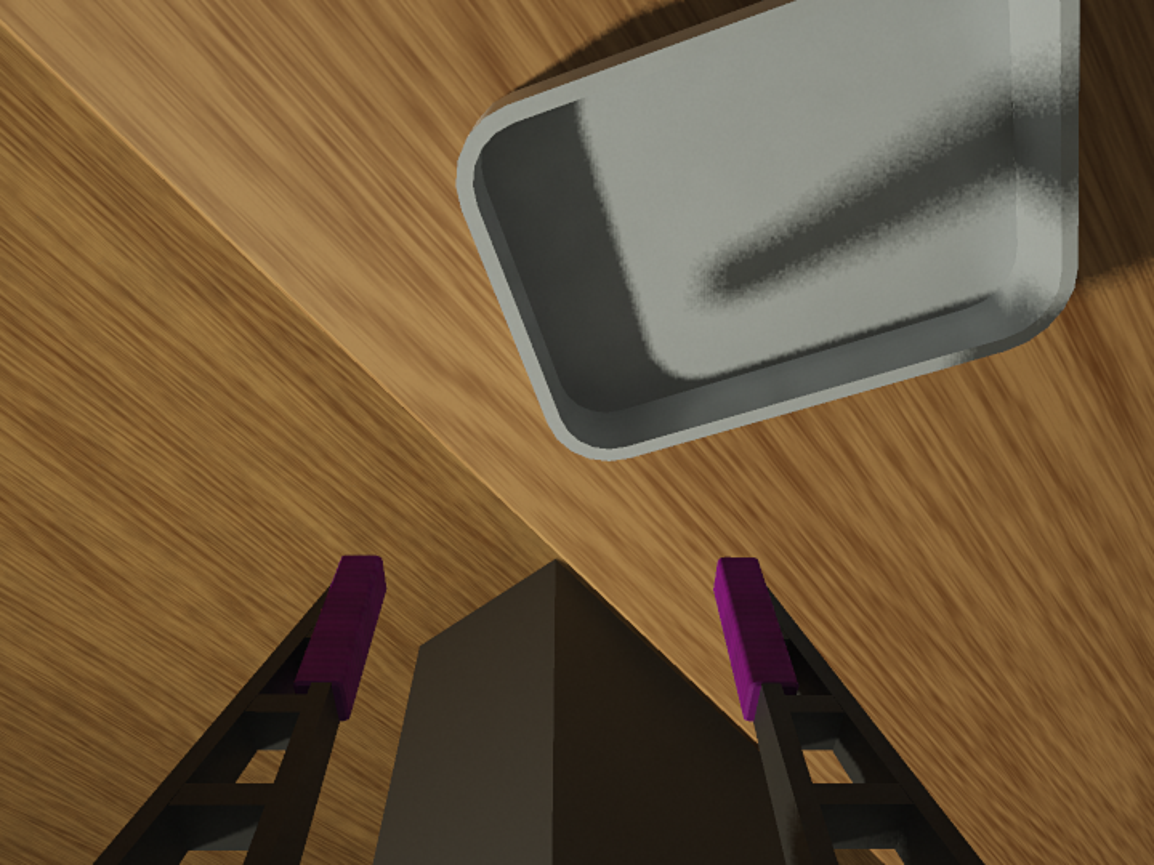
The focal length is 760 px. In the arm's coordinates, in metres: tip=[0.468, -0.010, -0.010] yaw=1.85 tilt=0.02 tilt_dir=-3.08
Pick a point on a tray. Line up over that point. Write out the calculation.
Tray: at (779, 210)
Where the gripper would land: (553, 412)
Offset right in the image ≈ 0.052 m
Offset up in the image ≈ 0.056 m
Image right, in the arm's axes = (cos(yaw), sin(yaw)) = (cos(1.85), sin(1.85)) = (-0.276, 0.961)
Image up, in the arm's axes = (-sin(yaw), cos(yaw)) = (-0.961, -0.276)
Move = offset right × image right + offset up × image up = 0.052 × (-0.276, 0.961) + 0.056 × (-0.961, -0.276) = (-0.068, 0.035) m
Goal = tip + move = (0.468, -0.010) + (-0.068, 0.035) = (0.400, 0.025) m
Distance to move = √((-0.068)² + 0.035²) = 0.076 m
Lined up already (within 0.02 m)? 0.076 ≥ 0.02, so no
